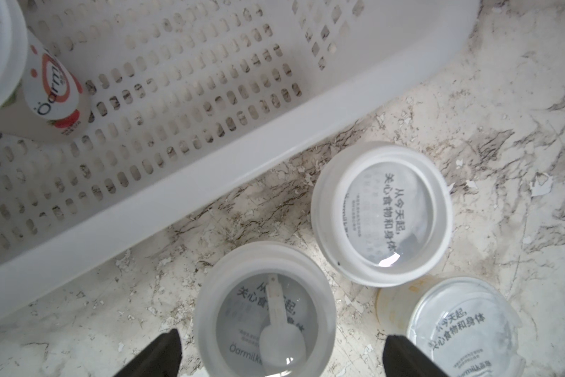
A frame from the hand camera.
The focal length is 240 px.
Q: In order to align with the white perforated basket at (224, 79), should the arm translate left or right?
A: left
Q: How far forward, along the gripper's axis, is the white perforated basket from the tips of the jaws, in cm? A rough figure will do. Digits only.
A: 14
